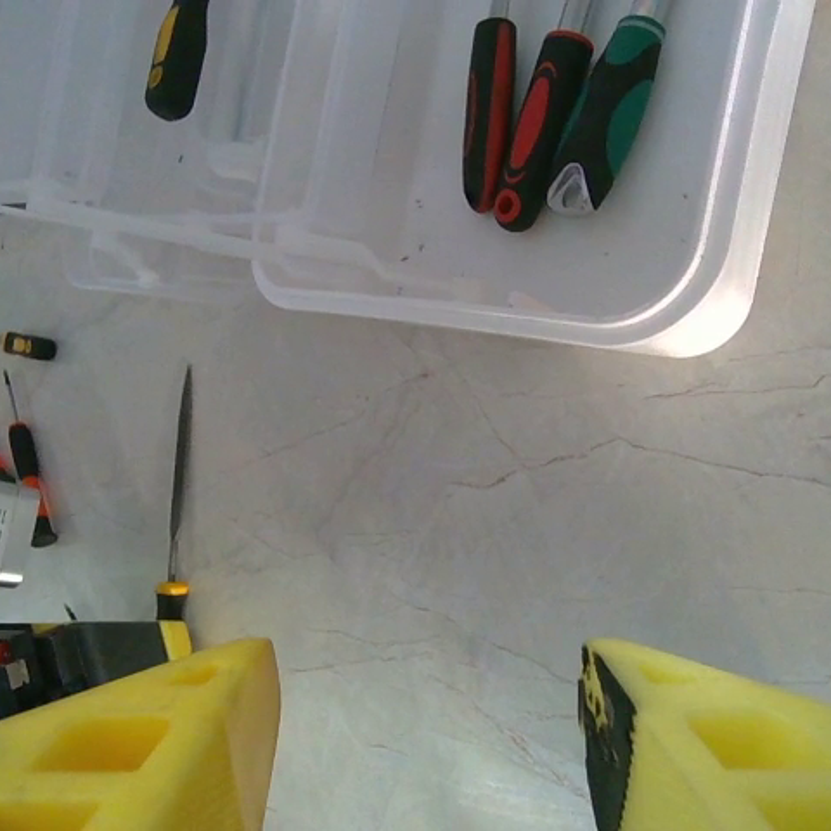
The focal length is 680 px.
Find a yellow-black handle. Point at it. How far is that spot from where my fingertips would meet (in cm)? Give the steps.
Where the fingertips would meet: at (426, 674), depth ≈ 9.3 cm
Yellow-black handle: at (184, 33), depth ≈ 24.4 cm
Ahead = object depth - fingertip depth = 24.4 - 9.3 = 15.1 cm
Right of the fingertips ≈ -8.5 cm
Down from the fingertips ≈ -17.4 cm
Straight-line distance = sqrt(ahead^2 + right^2 + down^2) = sqrt(15.1^2 + (-8.5)^2 + (-17.4)^2) = 24.6 cm
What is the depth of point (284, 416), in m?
0.319
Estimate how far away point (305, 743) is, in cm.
29.3
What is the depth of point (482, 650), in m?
0.247
